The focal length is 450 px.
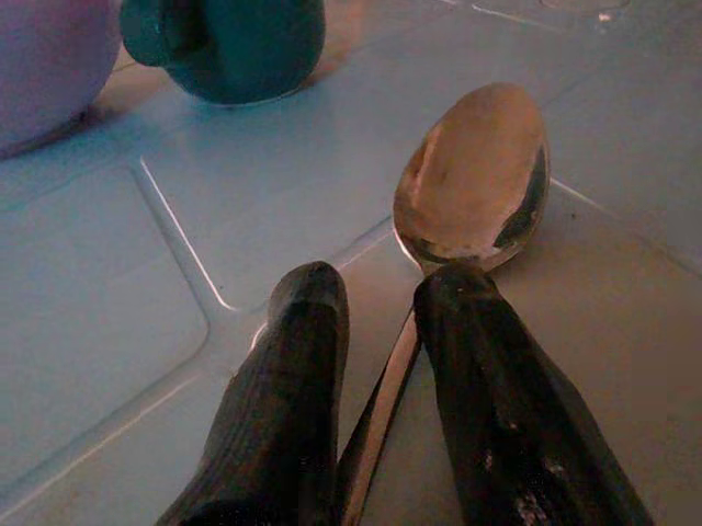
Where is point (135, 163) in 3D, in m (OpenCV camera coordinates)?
(-0.083, -0.036, 0.171)

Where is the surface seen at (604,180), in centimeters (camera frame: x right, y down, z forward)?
(7.6, -2.3, 13.1)

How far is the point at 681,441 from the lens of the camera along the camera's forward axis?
8.0 centimetres

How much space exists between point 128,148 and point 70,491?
13.5 cm

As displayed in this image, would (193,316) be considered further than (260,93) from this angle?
No

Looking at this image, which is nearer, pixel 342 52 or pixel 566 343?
pixel 566 343

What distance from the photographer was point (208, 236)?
135mm

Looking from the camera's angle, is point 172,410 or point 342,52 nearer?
point 172,410

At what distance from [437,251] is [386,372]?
0.137 ft

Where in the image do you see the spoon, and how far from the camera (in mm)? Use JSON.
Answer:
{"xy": [472, 182], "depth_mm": 120}

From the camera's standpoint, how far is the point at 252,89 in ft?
0.578

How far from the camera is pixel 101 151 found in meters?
0.181

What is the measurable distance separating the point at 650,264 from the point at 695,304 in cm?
1.3

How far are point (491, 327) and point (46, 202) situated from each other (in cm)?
16.2

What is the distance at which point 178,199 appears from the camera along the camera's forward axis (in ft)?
0.493

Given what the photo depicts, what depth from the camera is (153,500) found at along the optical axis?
82mm

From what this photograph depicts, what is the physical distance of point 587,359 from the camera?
92 mm

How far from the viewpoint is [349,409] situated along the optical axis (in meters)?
0.087
